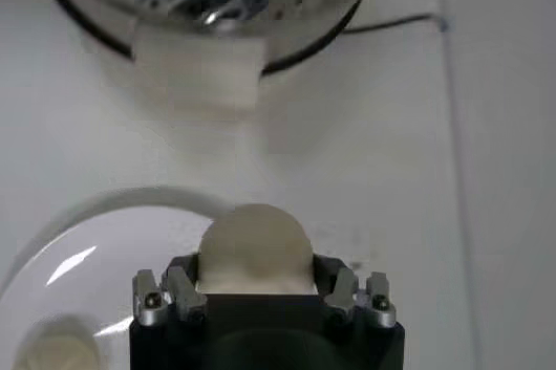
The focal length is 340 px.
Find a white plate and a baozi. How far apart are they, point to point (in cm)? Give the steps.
White plate: at (24, 290), depth ≈ 34.2 cm
Baozi: at (254, 249), depth ≈ 22.0 cm
Difference across the image ≈ 23.5 cm
Depth difference = 34.2 − 22.0 = 12.2 cm
Distance = √(difference across the image² + depth difference²) = √(23.5² + 12.2²) = 26.5 cm
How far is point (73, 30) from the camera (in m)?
0.413
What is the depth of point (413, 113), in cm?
45.7
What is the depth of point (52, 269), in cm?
35.1
